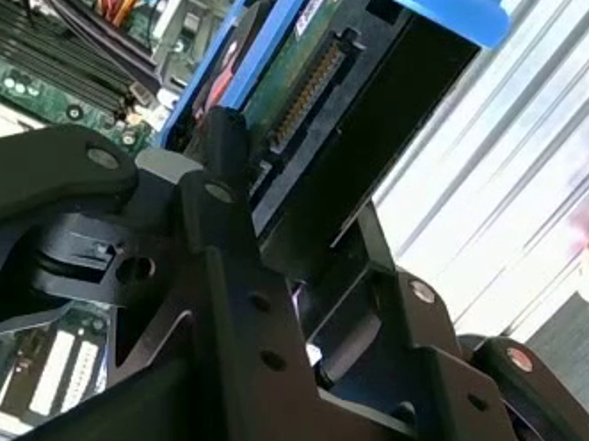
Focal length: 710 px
Input: depth of the disk at <351, 50>
Output: 12.6 cm
Input: Where along the depth axis is point <538, 184>, counting from the camera?
Output: 51.6 cm
Input: Determine whether point <333, 50> or point <244, 237> is closer to the camera.
Output: point <244, 237>
Input: Point <47, 377> — depth?
Output: 48.3 cm
Input: Depth reading at point <25, 392>?
Output: 46.2 cm
